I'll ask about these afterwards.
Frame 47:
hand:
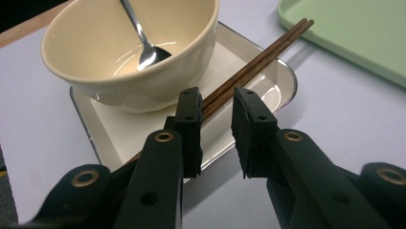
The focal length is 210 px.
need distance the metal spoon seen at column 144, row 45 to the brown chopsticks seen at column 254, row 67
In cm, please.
Approx. 9.4 centimetres
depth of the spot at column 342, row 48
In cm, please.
Approx. 17.2 centimetres
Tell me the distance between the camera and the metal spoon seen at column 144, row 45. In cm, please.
Approx. 17.7 centimetres
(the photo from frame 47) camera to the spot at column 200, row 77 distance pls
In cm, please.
Approx. 15.5 centimetres
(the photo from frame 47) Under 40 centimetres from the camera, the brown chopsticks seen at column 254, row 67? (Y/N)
Y
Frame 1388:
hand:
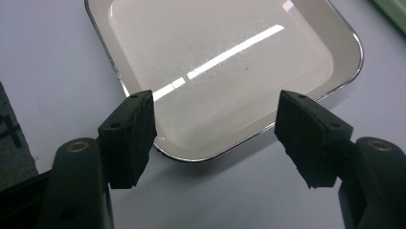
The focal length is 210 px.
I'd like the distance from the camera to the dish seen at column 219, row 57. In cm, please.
Approx. 14.9 centimetres
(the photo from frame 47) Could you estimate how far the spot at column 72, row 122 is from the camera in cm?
Approx. 18.6 centimetres
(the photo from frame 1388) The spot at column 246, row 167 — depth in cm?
Approx. 13.0 centimetres
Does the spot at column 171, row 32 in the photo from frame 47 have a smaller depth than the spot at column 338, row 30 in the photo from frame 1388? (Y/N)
N
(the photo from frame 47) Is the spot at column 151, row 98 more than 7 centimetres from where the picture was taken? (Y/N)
Y
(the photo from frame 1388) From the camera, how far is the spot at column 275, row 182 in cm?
Approx. 12.8 centimetres
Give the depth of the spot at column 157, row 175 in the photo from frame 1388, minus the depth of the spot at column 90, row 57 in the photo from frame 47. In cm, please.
-4.8 centimetres
